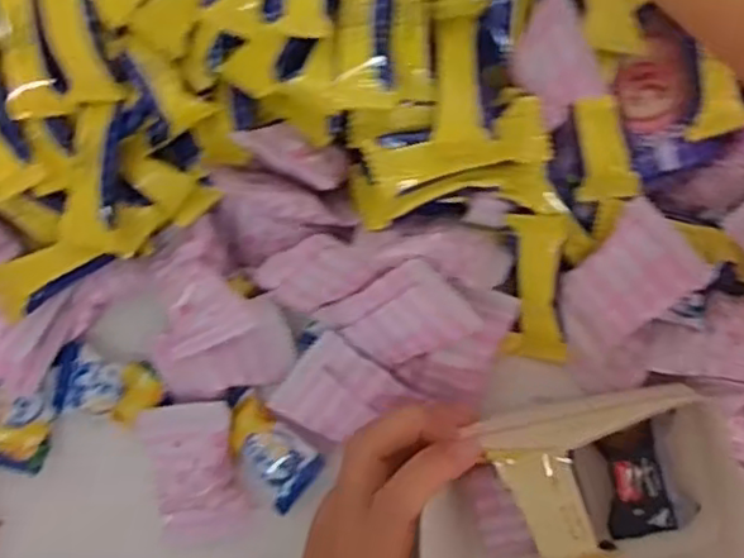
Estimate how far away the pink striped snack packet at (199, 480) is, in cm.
37.1
